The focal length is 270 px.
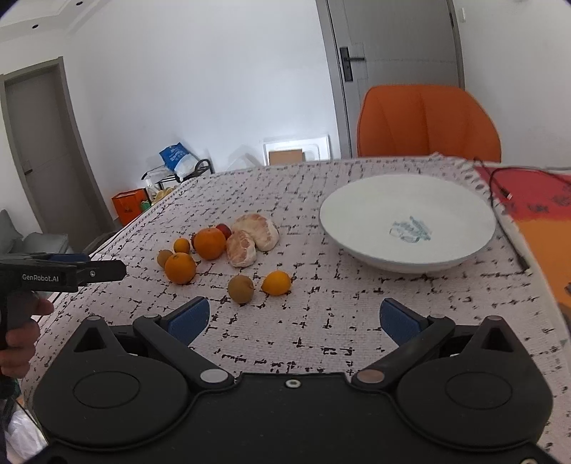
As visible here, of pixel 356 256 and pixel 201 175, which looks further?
pixel 201 175

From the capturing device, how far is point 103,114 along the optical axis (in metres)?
1.896

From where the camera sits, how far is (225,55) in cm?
150.8

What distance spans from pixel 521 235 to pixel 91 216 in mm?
3099

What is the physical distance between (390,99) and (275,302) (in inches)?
28.46

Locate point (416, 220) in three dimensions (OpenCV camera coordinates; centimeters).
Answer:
(15.6, -1.9, 31.2)

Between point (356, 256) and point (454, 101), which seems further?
point (454, 101)

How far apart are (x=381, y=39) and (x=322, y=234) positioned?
1.596 m

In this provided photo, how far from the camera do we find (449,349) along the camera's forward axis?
0.243 ft

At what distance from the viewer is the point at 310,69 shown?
147.4cm

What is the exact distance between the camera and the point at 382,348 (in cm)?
18.3

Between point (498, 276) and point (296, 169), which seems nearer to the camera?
point (498, 276)

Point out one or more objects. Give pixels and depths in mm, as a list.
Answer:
- big white bowl (407,200): 341 mm
- orange chair (428,121): 707 mm
- tabletop (321,321): 218 mm

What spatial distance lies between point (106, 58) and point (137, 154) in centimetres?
104.7

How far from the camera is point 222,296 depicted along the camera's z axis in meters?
0.266

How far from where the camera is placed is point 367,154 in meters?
0.696

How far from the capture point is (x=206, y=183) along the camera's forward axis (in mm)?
605

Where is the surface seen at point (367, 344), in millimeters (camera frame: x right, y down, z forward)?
(58, 85, 189)
